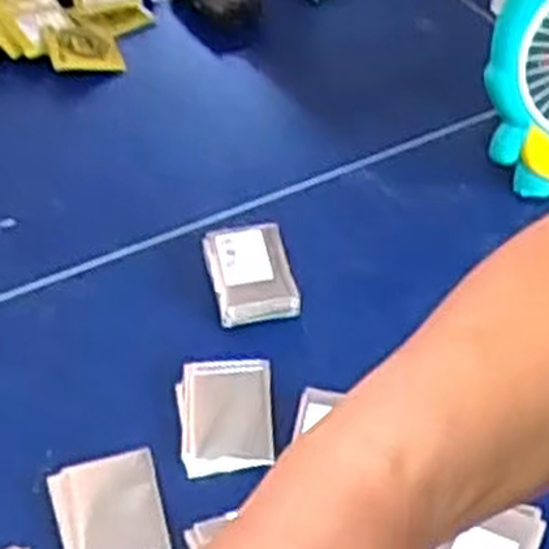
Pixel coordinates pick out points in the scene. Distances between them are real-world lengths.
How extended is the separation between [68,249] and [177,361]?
0.751ft

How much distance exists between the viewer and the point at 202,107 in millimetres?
1287

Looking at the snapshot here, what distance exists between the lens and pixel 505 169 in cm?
111.5

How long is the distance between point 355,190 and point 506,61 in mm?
222

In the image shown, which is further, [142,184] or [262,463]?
[142,184]

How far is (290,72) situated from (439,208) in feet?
1.190

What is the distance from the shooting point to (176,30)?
1.457 m

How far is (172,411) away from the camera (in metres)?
0.928

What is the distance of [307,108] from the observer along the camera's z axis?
4.264 feet

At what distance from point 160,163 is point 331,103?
0.246 meters

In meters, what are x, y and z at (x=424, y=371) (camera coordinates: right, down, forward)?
(0.040, 0.026, 0.273)

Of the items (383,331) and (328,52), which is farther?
(328,52)

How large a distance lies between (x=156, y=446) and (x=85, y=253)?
31.3 centimetres

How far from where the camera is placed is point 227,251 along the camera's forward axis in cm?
104.4

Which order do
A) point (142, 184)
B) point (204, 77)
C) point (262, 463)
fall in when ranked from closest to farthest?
point (262, 463), point (142, 184), point (204, 77)

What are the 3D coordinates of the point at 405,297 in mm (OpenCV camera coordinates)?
(131, 23, 1022)

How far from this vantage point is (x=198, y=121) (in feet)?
4.116

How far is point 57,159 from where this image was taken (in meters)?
1.234

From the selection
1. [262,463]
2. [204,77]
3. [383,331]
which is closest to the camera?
[262,463]

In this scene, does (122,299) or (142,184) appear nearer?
(122,299)

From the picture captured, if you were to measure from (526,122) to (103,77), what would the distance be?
579 millimetres

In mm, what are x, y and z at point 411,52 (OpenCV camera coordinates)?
(190, -306, 1418)

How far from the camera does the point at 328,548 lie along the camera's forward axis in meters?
0.212
